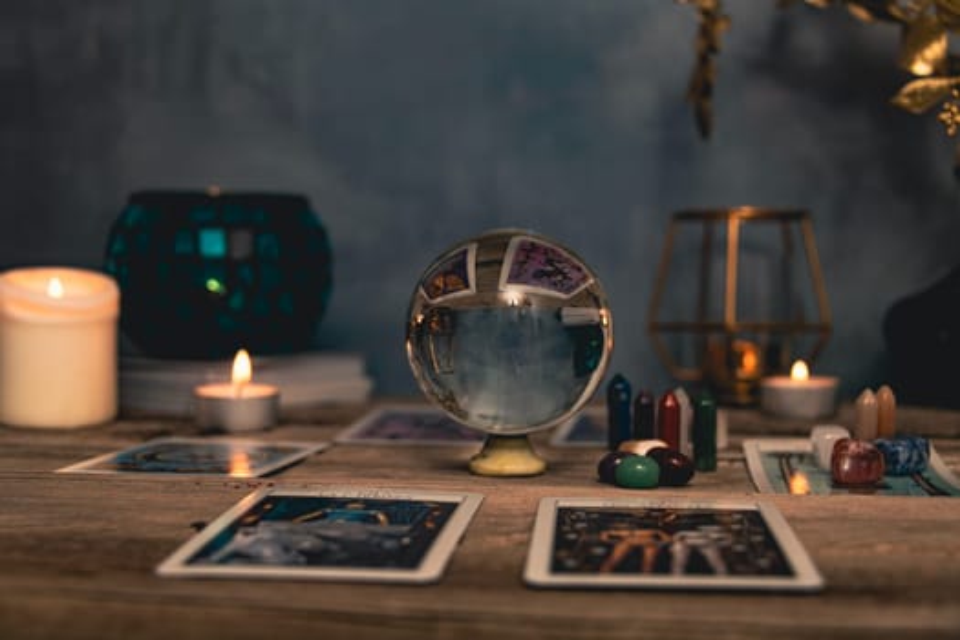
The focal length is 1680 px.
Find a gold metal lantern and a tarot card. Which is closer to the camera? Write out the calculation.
Gold metal lantern: at (737, 298), depth ≈ 84.7 cm
Tarot card: at (330, 536), depth ≈ 53.9 cm
Depths: 53.9 < 84.7
Closer: tarot card
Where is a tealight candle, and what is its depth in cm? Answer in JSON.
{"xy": [236, 401], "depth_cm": 71.8}
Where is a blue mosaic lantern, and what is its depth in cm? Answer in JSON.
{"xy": [220, 273], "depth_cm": 77.3}
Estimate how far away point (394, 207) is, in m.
0.866
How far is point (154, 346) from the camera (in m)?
0.794
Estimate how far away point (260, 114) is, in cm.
87.2
